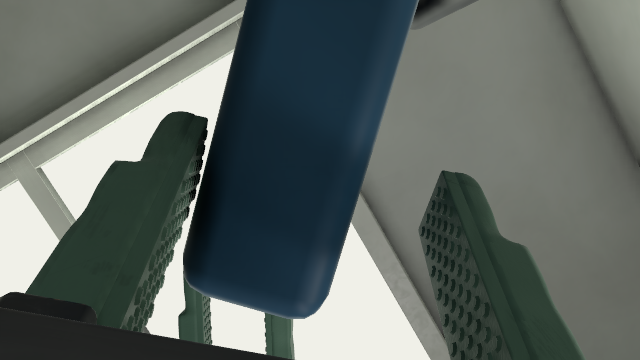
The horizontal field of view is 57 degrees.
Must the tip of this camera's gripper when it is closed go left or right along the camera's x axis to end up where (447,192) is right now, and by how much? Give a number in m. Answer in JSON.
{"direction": "right", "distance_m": 0.032}

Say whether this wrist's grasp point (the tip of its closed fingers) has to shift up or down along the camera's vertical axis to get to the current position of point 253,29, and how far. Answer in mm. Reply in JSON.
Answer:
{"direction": "up", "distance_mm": 30}

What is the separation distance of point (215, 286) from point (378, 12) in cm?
7.0

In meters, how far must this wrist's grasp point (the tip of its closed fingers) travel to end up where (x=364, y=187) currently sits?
1.172

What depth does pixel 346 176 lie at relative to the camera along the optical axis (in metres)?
0.127

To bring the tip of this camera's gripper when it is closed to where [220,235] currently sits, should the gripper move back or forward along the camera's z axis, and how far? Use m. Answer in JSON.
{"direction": "back", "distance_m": 0.023}

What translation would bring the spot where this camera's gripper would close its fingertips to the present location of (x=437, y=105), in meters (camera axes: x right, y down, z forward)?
(0.258, -0.163, 1.129)

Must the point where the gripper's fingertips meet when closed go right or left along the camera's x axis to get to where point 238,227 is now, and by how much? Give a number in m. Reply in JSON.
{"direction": "left", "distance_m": 0.018}

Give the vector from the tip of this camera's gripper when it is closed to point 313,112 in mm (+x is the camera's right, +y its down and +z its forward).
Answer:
(-1, -13, -29)

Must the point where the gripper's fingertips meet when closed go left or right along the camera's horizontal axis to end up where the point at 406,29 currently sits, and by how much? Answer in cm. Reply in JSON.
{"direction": "right", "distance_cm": 1.9}

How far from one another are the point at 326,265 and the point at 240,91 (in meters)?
0.043

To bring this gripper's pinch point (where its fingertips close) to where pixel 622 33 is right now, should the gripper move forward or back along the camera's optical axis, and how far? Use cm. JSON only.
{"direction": "forward", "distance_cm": 90.0}

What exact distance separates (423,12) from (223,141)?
8.63 inches

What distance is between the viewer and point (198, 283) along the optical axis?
0.437 ft

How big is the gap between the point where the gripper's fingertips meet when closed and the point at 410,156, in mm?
1171

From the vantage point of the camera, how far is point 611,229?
4.340 ft

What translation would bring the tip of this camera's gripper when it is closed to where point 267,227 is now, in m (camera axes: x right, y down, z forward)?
(-0.011, 0.011, -0.024)

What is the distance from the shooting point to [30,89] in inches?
51.18

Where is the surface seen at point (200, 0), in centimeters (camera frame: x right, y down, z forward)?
(-25.7, -38.5, 125.5)

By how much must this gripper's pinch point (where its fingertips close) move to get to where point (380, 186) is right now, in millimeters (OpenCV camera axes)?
(137, 16, 1166)
